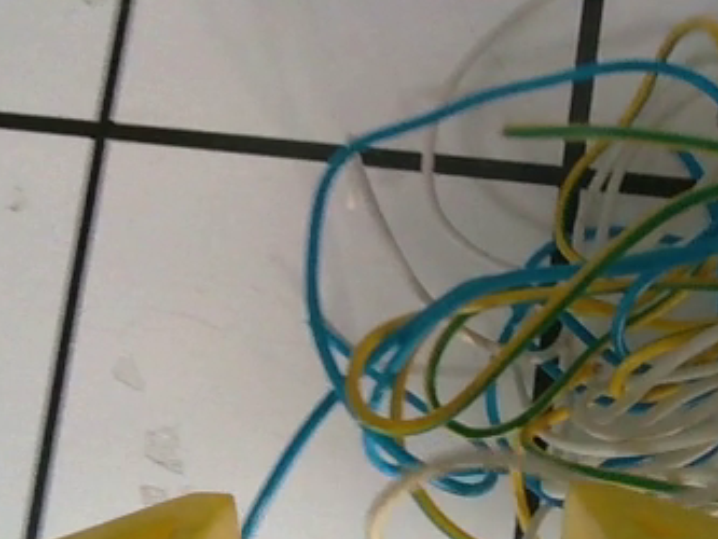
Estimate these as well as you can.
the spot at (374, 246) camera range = 0.165 m.
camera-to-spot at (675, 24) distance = 0.152 m.
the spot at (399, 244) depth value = 0.164 m.
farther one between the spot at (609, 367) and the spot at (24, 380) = The spot at (24, 380).
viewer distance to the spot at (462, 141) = 0.161 m.
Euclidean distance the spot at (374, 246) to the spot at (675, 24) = 0.069 m.
